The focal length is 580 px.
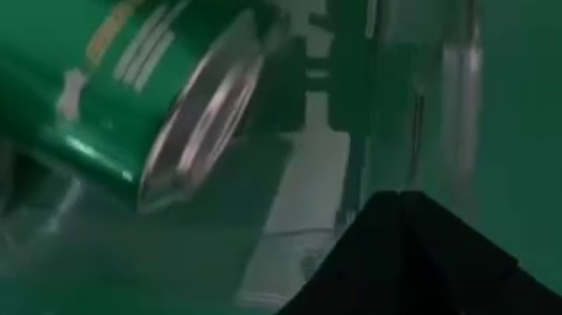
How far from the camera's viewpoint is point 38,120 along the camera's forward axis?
0.127 meters

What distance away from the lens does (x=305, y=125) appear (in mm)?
198

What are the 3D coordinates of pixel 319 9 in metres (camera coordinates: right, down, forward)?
(0.013, -0.050, 0.191)

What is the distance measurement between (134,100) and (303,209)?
9.4 centimetres

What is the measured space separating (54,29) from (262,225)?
0.107m

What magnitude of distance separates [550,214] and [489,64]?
0.060m

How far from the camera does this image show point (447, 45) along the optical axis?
18.8cm

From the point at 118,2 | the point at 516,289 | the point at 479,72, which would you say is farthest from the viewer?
the point at 479,72

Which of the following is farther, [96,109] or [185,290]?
[185,290]

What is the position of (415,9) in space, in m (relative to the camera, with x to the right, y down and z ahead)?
(0.045, -0.049, 0.186)

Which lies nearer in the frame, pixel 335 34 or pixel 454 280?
pixel 454 280

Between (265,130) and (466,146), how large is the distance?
7.0 cm

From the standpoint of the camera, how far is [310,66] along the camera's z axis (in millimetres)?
196

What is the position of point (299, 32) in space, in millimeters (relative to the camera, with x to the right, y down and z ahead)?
(7, -42, 194)

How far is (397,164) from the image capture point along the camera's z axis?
0.202 m

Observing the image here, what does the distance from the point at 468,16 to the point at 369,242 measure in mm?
129

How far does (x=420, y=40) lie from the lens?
188 millimetres

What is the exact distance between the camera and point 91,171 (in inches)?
5.09

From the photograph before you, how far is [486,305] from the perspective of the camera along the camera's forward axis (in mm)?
64

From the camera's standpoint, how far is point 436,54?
0.189 metres

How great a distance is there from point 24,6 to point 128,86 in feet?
0.085

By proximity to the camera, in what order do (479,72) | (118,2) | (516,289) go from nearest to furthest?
(516,289)
(118,2)
(479,72)
